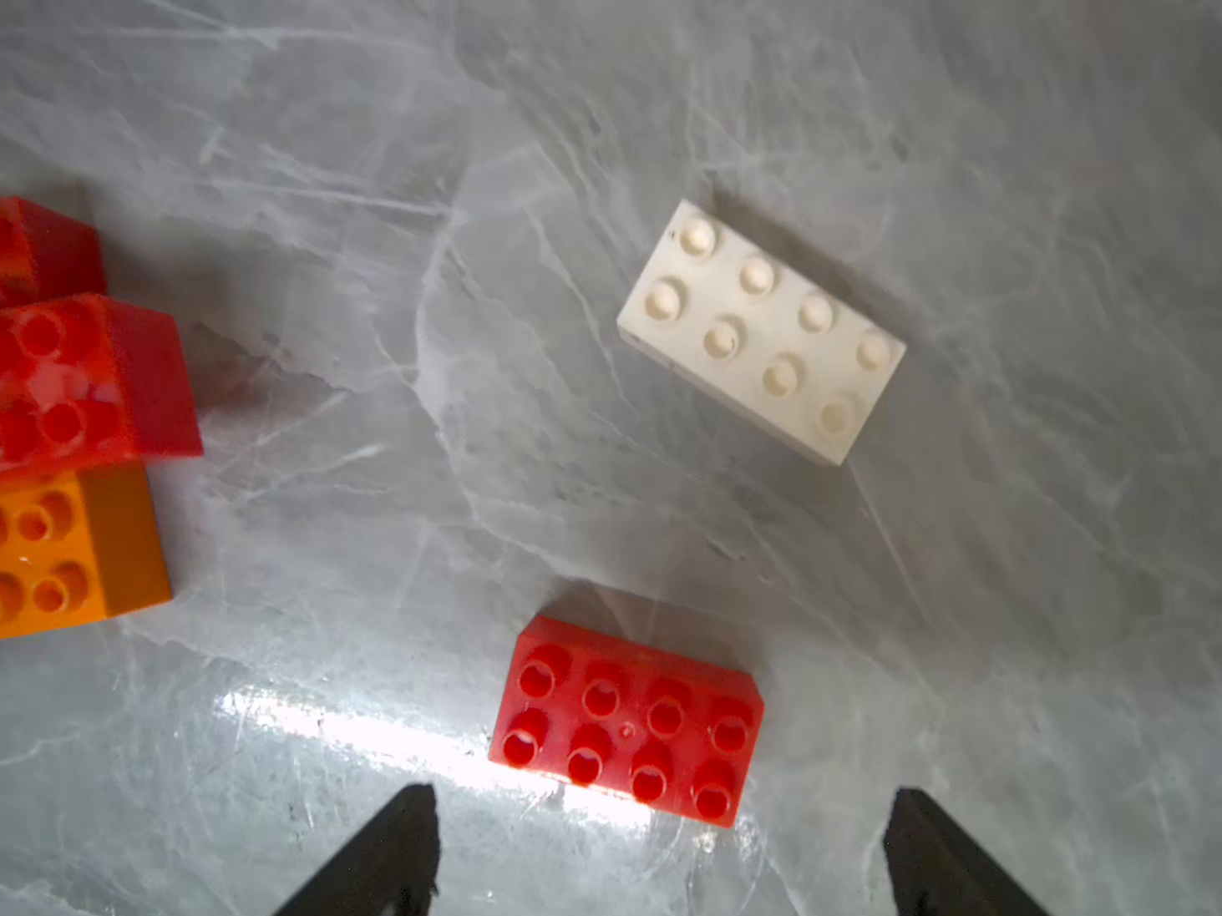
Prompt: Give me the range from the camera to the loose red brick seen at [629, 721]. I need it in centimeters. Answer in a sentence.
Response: Measured from the camera, the loose red brick seen at [629, 721] is 14.0 centimeters away.

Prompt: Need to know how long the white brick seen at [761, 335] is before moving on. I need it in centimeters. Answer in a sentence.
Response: The physical length of the white brick seen at [761, 335] comes to roughly 6.4 centimeters.

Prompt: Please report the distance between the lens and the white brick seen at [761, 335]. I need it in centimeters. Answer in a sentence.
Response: Measured from the camera, the white brick seen at [761, 335] is 13.5 centimeters away.

